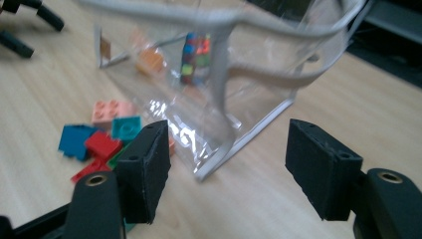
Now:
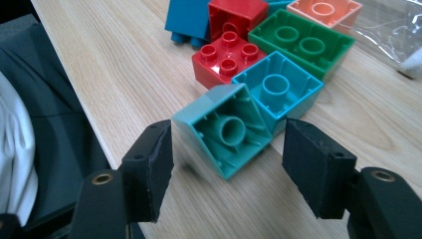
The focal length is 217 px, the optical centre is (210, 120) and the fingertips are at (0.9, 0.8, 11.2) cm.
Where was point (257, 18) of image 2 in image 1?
[112, 153]
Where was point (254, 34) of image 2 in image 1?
[110, 162]
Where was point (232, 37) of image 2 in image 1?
[97, 163]
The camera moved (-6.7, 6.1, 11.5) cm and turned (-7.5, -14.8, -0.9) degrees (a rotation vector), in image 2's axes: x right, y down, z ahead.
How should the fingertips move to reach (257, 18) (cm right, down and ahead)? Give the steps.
Match in image 1: (112, 153)
Lens distortion: small
With the camera's turn undone = (112, 153) rotated by (7.5, 14.8, 0.9) degrees = (174, 122)
Parallax in y = 122 - 18 = 104 px
Pixels from centre = 122 - 120 = 2 px
Depth = (focal length * move down - pixels from centre * move ahead) / parallax = (217 * 6.1 - 2 * 11.5) / 104 = (1323.7 - 23) / 104 = 1300.7 / 104 = 12.5 cm
Right of the camera = (x - centre x) * depth / focal length = (257 - 210) * 12.5 / 217 = 2.7 cm
Down from the camera = (y - centre y) * depth / focal length = (18 - 120) * 12.5 / 217 = -5.9 cm
Offset = (right, down, depth) - fingertips = (2.7, -5.9, 12.5) - (0.9, 0.8, 11.2) = (1.8, -6.7, 1.3) cm
Is that point where the fingertips would close? no
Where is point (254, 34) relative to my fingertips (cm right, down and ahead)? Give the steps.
Match in image 1: (110, 162)
Lens distortion: small
With the camera's turn undone = (110, 162) rotated by (7.5, 14.8, 0.9) degrees = (173, 130)
Parallax in y = 130 - 34 = 96 px
Pixels from centre = 130 - 120 = 10 px
Depth = (focal length * move down - pixels from centre * move ahead) / parallax = (217 * 6.1 - 10 * 11.5) / 96 = (1323.7 - 115) / 96 = 1208.7 / 96 = 12.6 cm
Right of the camera = (x - centre x) * depth / focal length = (254 - 210) * 12.6 / 217 = 2.6 cm
Down from the camera = (y - centre y) * depth / focal length = (34 - 120) * 12.6 / 217 = -5.0 cm
Offset = (right, down, depth) - fingertips = (2.6, -5.0, 12.6) - (0.9, 0.8, 11.2) = (1.7, -5.8, 1.4) cm
Is that point where the fingertips would close? no
